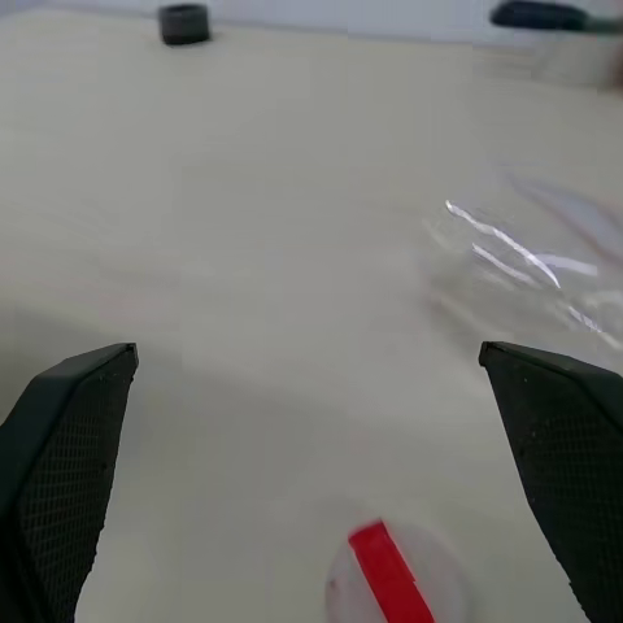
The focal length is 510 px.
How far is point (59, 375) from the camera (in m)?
0.077
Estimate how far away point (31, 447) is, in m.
0.062
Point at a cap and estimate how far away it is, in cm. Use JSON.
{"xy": [396, 576], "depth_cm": 12.5}
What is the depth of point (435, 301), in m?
0.219
